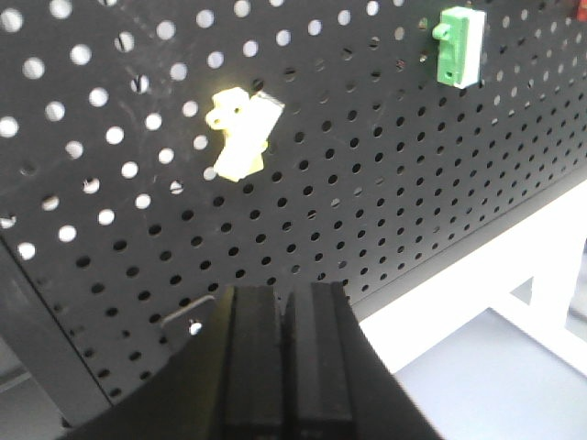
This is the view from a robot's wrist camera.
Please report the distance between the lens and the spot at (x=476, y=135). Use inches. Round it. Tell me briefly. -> It's 11 in away.
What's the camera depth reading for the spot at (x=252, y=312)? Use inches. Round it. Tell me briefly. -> About 4 in from the camera.
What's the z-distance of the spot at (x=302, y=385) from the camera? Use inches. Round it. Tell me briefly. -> About 3 in from the camera.
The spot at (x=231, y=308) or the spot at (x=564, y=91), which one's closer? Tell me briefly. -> The spot at (x=231, y=308) sits closer.
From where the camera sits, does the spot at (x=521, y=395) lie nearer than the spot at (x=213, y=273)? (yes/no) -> No.
